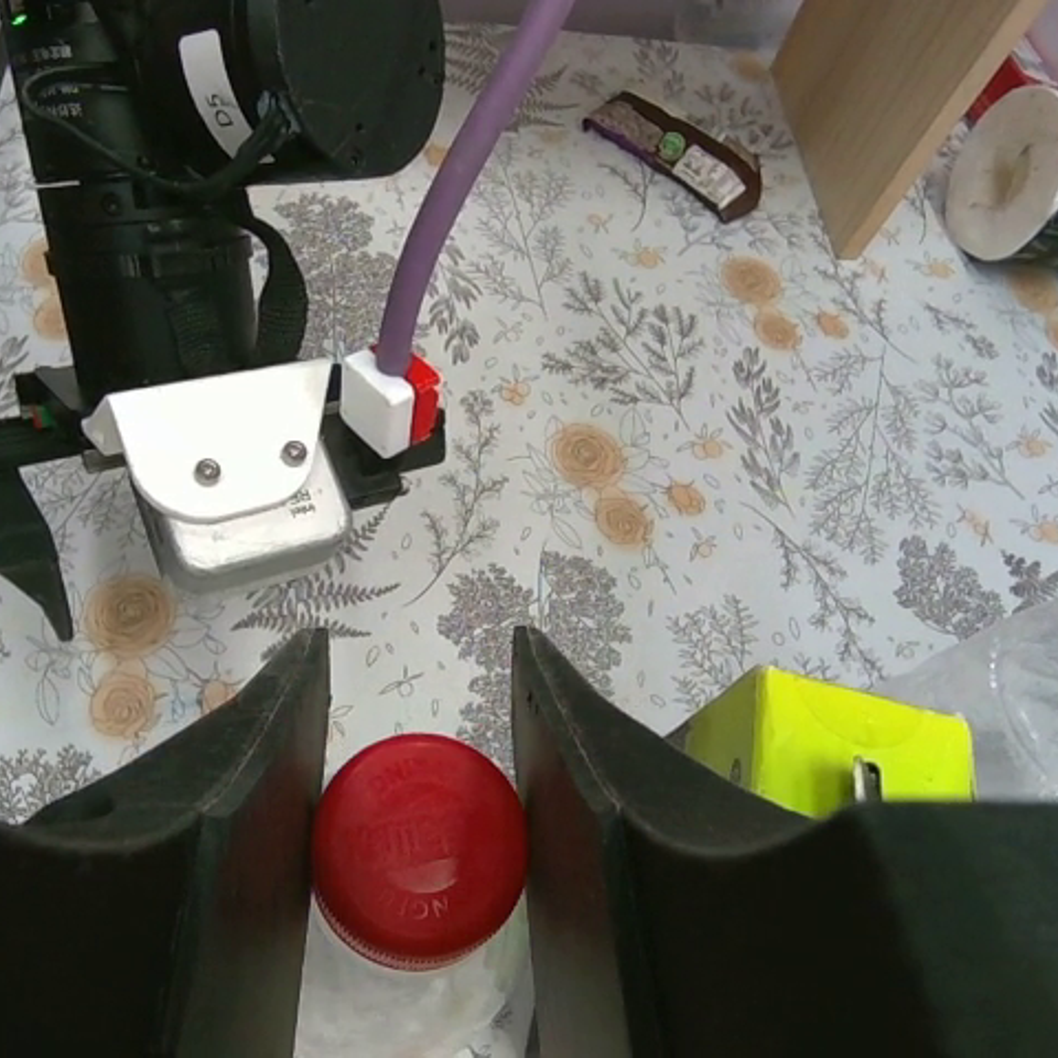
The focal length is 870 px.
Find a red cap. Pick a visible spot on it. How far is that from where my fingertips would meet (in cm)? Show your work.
Where the fingertips would meet: pixel (422, 650), depth ≈ 14.9 cm
Red cap: pixel (422, 827), depth ≈ 11.4 cm
Forward = object depth - fingertip depth = 11.4 - 14.9 = -3.5 cm
Right of the fingertips ≈ 0.0 cm
Down from the fingertips ≈ 1.9 cm
Straight-line distance = √(forward² + right² + down²) = √((-3.5)² + 0.0² + 1.9²) = 4.0 cm
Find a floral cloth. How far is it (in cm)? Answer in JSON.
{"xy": [746, 450], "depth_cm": 46.9}
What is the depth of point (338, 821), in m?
0.115
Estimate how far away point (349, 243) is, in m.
0.503
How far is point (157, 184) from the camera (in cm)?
22.1
